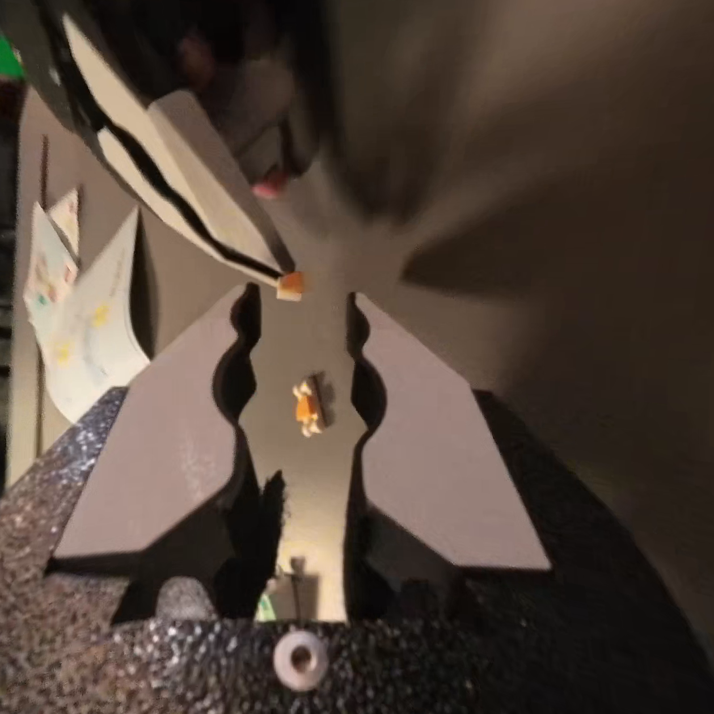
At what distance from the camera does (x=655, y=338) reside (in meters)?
0.111

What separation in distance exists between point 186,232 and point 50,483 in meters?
0.120

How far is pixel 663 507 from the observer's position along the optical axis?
109 mm

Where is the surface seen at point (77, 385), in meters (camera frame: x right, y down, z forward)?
(-0.226, 0.023, 0.338)

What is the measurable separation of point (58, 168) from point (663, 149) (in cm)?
56.1

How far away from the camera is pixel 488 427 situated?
0.090 metres

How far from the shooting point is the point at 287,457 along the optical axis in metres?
0.189

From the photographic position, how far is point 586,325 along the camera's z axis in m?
0.120

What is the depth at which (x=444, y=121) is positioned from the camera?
0.147 m

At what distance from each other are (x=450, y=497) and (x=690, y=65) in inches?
4.27

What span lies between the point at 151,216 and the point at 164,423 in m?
0.258

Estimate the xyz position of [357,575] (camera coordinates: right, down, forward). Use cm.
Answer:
(-0.2, 7.6, 16.2)

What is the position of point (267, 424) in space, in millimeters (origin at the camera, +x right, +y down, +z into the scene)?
(-42, 30, 199)

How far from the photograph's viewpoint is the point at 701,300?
10.6 centimetres

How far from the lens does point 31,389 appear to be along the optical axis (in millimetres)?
492

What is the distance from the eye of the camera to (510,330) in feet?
0.432

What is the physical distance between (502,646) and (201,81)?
0.169 m
